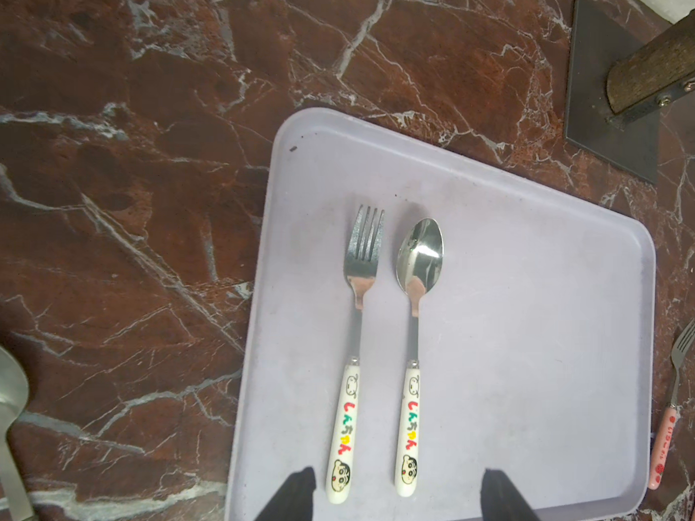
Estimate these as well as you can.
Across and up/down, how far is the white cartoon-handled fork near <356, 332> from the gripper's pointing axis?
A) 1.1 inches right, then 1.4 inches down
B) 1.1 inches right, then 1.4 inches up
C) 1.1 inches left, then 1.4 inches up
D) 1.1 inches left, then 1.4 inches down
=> D
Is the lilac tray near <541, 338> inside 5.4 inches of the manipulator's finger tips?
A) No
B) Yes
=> A
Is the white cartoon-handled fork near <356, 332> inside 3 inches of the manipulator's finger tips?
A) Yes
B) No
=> B
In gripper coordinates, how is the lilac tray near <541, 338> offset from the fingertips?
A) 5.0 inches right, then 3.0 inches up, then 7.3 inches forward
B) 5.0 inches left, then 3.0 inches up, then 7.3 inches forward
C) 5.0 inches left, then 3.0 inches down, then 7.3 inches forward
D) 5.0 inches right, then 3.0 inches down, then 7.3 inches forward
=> D
